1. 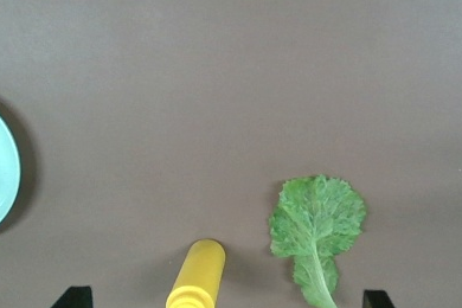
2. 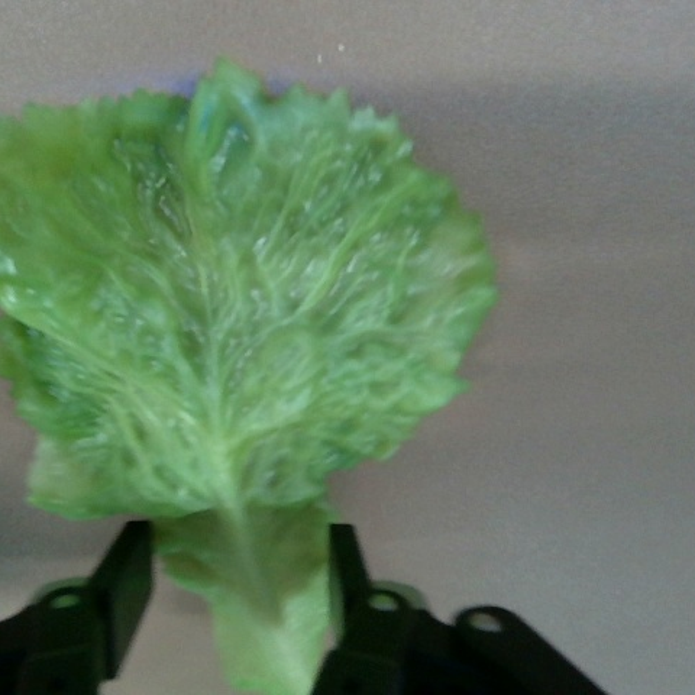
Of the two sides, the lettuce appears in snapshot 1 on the right.
